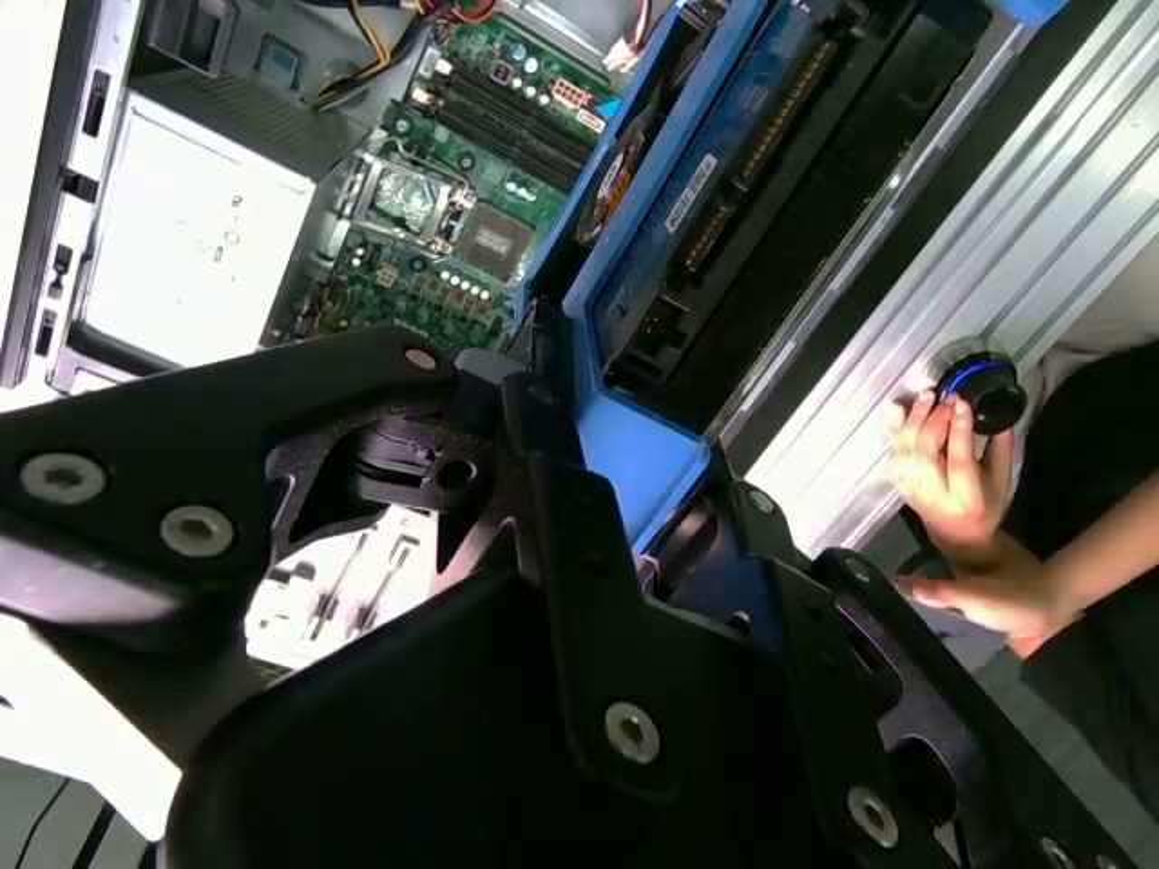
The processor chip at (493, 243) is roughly 40 millimeters across.
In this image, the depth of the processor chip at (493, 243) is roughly 471 millimeters.
